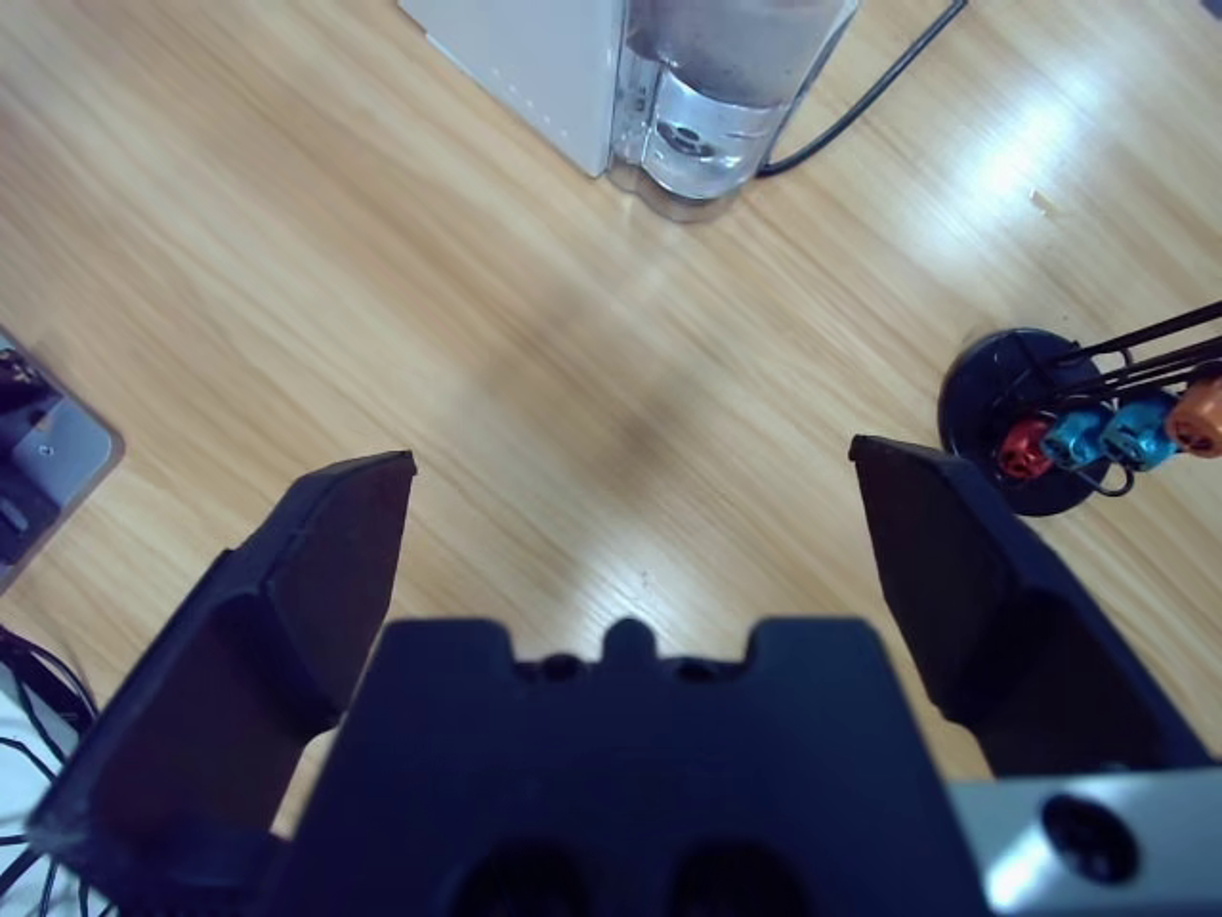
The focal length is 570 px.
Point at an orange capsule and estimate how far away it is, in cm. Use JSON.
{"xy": [1194, 425], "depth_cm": 20.9}
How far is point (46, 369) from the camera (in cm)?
28.3
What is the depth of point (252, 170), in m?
0.301
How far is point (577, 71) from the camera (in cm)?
25.1
